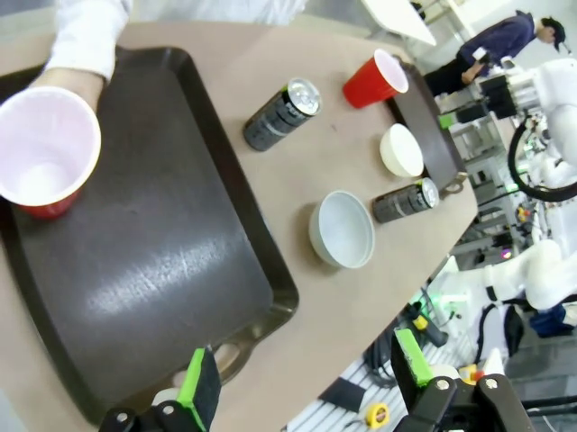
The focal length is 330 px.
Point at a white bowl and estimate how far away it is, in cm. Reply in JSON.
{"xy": [341, 229], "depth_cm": 50.4}
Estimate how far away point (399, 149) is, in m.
0.604
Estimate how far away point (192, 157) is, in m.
0.382
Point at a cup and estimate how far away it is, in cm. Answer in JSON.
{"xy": [380, 80], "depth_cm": 54.6}
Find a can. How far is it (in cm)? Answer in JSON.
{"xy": [295, 103], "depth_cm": 35.7}
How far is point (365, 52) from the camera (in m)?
0.755
